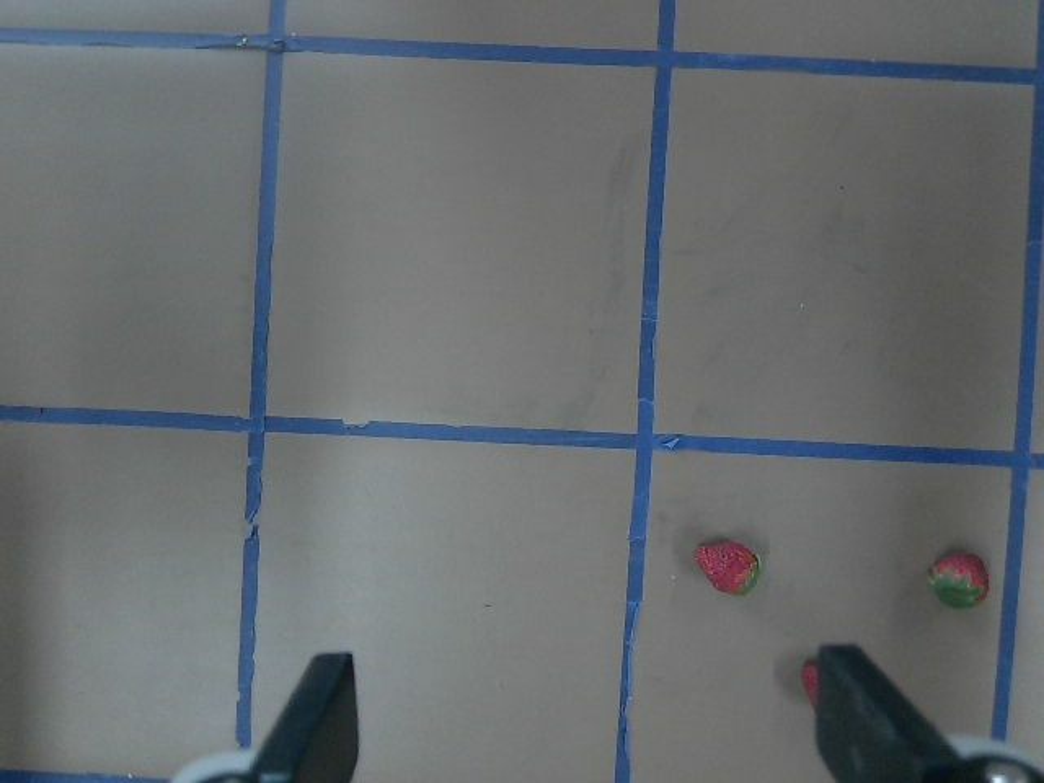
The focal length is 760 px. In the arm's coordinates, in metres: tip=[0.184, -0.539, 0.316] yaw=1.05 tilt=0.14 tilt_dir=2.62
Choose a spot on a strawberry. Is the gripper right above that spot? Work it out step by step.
Strawberry: at (729, 563)
Going straight down, the gripper lands at: (551, 503)
Gap right in the image ≈ 0.105 m
Gap up in the image ≈ -0.036 m
Image right, in the arm's axes = (cos(yaw), sin(yaw)) = (cos(1.05), sin(1.05)) = (0.498, 0.867)
Image up, in the arm's axes = (-sin(yaw), cos(yaw)) = (-0.867, 0.498)
Move = gap right × image right + gap up × image up = 0.105 × (0.498, 0.867) + (-0.036) × (-0.867, 0.498) = (0.084, 0.073) m
New position = tip + move = (0.184, -0.539) + (0.084, 0.073) = (0.268, -0.466) m
Length of the move = √(0.084² + 0.073²) = 0.111 m
Lined up (within 0.02 m)? 0.111 ≥ 0.02, so no
